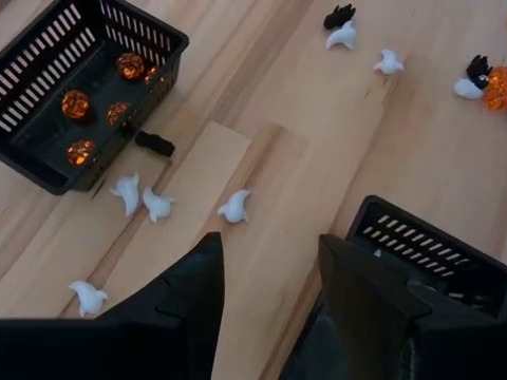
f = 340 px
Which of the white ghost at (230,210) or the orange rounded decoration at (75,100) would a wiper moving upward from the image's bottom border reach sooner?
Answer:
the white ghost
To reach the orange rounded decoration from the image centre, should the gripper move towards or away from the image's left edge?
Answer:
towards
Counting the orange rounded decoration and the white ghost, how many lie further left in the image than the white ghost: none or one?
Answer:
one
